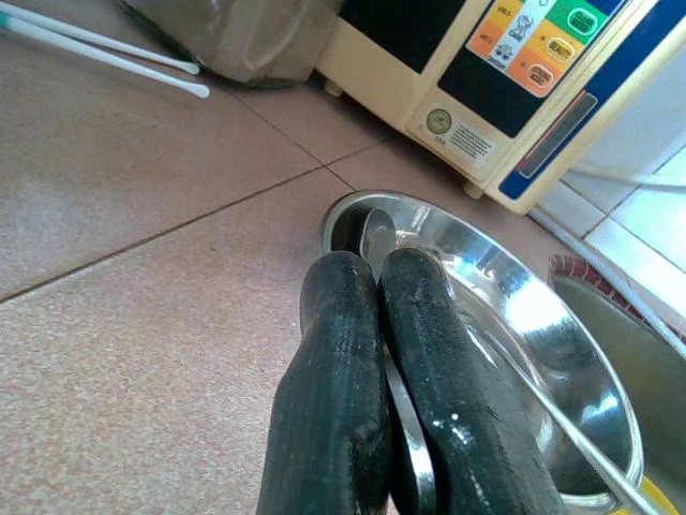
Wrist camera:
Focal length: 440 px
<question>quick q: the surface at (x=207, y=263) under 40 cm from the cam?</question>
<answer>Yes.</answer>
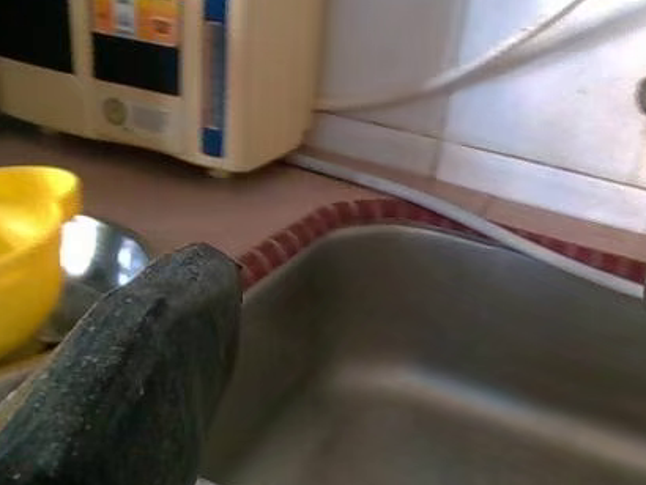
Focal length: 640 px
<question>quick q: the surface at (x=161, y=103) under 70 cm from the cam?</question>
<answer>Yes.</answer>
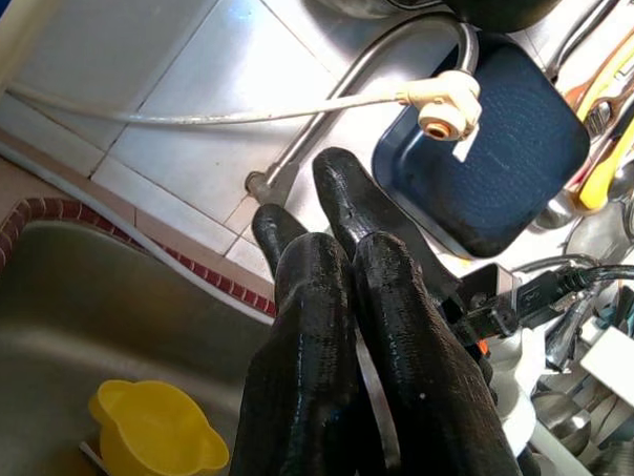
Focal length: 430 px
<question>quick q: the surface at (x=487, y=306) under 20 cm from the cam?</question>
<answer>Yes.</answer>
